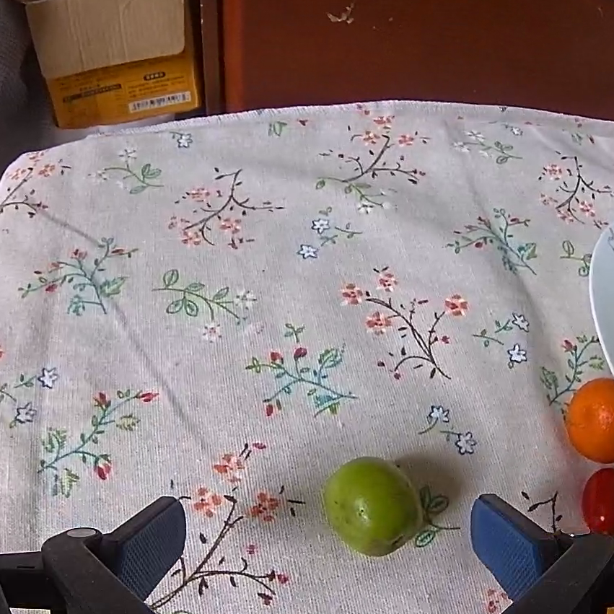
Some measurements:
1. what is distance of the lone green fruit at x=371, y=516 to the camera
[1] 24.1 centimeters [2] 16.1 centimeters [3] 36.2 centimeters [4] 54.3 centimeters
2
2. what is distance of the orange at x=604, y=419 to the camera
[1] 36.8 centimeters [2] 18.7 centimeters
2
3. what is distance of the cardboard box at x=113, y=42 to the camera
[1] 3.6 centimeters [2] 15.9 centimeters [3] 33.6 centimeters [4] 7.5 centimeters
3
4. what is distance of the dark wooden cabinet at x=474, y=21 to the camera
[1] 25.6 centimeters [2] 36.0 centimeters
1
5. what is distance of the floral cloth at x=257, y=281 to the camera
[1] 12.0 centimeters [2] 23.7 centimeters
2
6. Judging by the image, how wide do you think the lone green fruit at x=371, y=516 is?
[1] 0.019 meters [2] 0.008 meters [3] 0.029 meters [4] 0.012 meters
3
